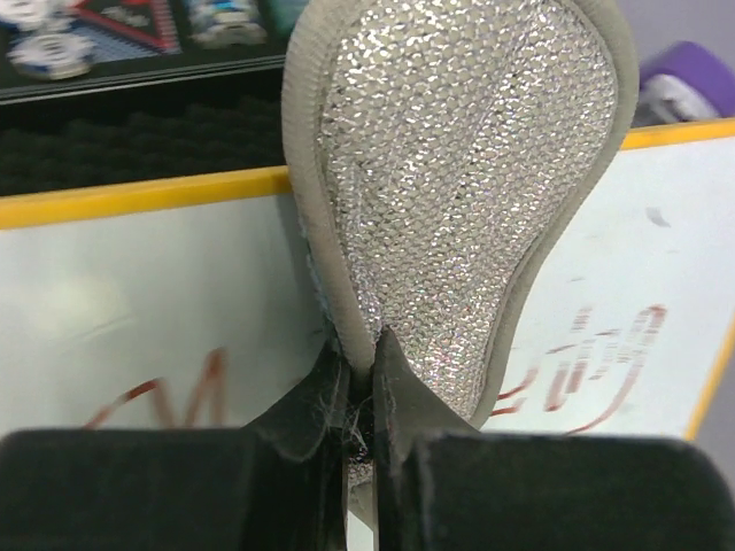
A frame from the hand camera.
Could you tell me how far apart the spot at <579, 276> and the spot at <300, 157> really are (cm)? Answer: Close to 11.1 cm.
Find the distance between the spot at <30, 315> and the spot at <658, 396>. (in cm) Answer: Close to 24.3 cm.
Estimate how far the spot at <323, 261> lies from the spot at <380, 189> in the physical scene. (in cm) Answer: That's roughly 2.2 cm.
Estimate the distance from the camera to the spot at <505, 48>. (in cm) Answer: Its depth is about 11.7 cm.
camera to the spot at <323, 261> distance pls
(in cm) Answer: The depth is 11.7 cm.
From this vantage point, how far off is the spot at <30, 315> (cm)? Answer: Its depth is about 10.6 cm.
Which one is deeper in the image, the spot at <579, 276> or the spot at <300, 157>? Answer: The more distant is the spot at <579, 276>.
